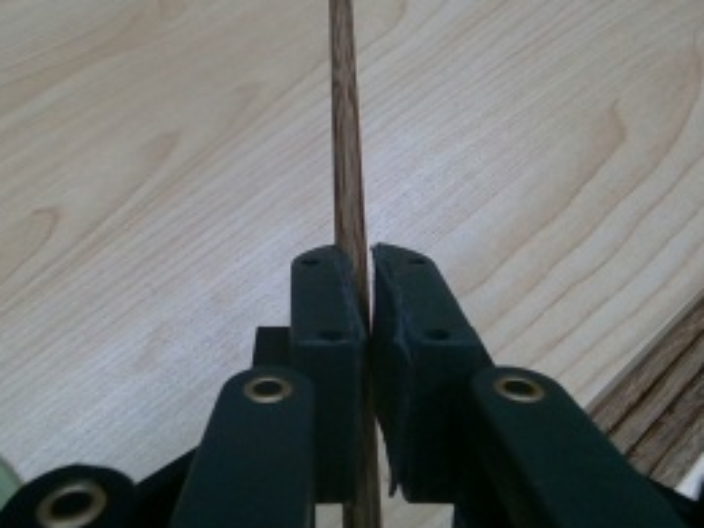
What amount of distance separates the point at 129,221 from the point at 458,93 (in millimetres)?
129

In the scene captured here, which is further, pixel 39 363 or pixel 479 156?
pixel 479 156

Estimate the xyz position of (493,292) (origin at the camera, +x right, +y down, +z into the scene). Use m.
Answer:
(0.043, 0.009, 0.188)

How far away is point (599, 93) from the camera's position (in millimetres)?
231

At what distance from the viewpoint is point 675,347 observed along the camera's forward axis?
0.585 ft

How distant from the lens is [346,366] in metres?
0.08

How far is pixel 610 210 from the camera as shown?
206 millimetres

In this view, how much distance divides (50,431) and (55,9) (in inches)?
6.95

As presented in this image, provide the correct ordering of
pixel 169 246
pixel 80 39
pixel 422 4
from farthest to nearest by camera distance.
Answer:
pixel 422 4, pixel 80 39, pixel 169 246

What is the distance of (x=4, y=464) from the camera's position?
5.93 inches

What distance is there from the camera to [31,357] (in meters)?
0.17

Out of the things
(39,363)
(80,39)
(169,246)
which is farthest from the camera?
(80,39)

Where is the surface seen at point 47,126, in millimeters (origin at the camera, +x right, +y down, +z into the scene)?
(-112, -50, 207)

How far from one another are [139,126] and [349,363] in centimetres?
16.5

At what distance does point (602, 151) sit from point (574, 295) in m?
0.06

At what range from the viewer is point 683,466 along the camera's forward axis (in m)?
0.17

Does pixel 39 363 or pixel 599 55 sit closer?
pixel 39 363

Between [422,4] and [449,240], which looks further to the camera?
[422,4]

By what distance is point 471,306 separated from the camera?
0.608 feet

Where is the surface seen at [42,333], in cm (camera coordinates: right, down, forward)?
(-9.4, 2.1, 17.0)

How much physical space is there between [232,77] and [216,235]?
0.07 metres

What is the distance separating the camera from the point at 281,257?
0.19m

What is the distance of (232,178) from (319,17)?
8.7cm
